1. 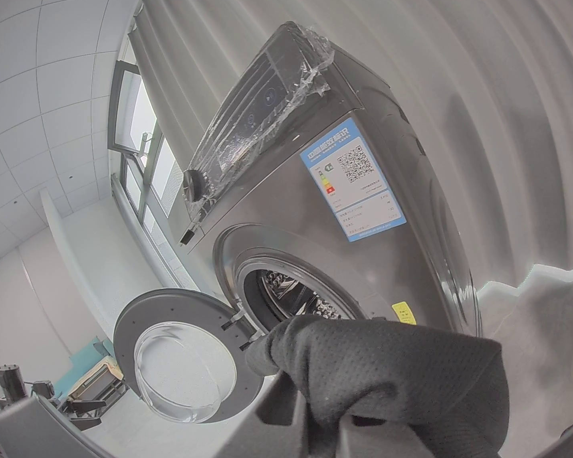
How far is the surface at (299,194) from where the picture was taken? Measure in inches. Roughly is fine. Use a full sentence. Seen from the camera, the surface at (299,194) lies at a depth of 9in.
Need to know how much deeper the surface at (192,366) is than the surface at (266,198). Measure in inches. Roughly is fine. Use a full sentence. Depth-wise, the surface at (192,366) exceeds the surface at (266,198) by 8in.
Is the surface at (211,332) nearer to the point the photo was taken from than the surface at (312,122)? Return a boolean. False
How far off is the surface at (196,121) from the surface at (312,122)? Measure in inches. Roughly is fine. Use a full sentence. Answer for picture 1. The surface at (312,122) and the surface at (196,121) sit about 47in from each other.
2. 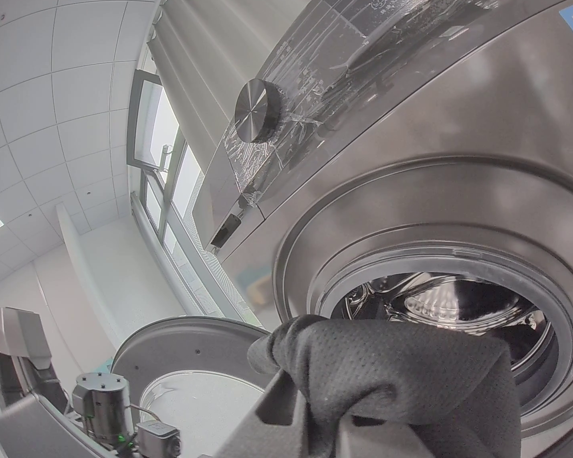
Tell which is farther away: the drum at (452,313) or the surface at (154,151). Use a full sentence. Ranking the drum at (452,313) and the surface at (154,151) by depth, the farther comes out as the surface at (154,151).
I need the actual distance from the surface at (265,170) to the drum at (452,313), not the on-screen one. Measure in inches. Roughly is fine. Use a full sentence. The distance from the surface at (265,170) to the drum at (452,313) is 23in.
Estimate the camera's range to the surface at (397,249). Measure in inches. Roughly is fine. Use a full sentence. Measured from the camera, the surface at (397,249) is 6in away.
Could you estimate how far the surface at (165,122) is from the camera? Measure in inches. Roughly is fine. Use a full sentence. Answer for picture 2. The image puts the surface at (165,122) at a depth of 76in.
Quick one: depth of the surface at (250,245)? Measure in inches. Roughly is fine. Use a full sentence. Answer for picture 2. Relative to the camera, the surface at (250,245) sits at a depth of 11in.
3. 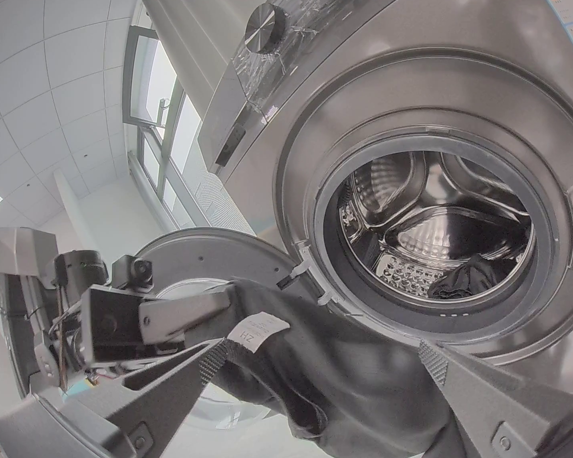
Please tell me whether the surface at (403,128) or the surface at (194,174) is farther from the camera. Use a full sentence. Out of the surface at (403,128) and the surface at (194,174), the one further from the camera is the surface at (194,174).
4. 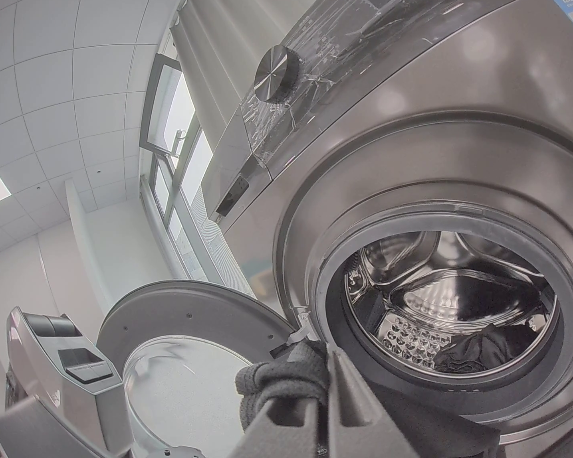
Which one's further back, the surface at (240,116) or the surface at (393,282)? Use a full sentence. Measured from the camera, the farther of the surface at (240,116) and the surface at (393,282) is the surface at (393,282).
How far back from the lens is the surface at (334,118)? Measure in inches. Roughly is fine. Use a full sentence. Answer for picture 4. The surface at (334,118) appears at a camera distance of 6in.
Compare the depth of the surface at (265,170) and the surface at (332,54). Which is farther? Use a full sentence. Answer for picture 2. Between the surface at (265,170) and the surface at (332,54), the more distant from the lens is the surface at (265,170).
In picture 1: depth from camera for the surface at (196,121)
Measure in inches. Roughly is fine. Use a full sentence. Relative to the camera, the surface at (196,121) sits at a depth of 43in.
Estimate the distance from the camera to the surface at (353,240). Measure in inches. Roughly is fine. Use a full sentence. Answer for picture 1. The surface at (353,240) is at a depth of 9in.
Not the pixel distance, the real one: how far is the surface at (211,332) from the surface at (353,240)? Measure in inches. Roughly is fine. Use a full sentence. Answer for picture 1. The segment joining the surface at (211,332) and the surface at (353,240) has a length of 19in.
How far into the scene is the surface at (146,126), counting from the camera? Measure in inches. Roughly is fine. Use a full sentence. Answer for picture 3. The surface at (146,126) is at a depth of 96in.
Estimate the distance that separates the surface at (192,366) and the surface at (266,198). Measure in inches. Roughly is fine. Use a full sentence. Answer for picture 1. Between the surface at (192,366) and the surface at (266,198), the distance is 20in.
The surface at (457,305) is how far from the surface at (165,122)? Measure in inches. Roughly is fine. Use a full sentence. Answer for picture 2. A straight line from the surface at (165,122) to the surface at (457,305) would be 105in long.
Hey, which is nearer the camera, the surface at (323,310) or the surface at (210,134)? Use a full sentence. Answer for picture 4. Out of the surface at (323,310) and the surface at (210,134), closest to the camera is the surface at (323,310).
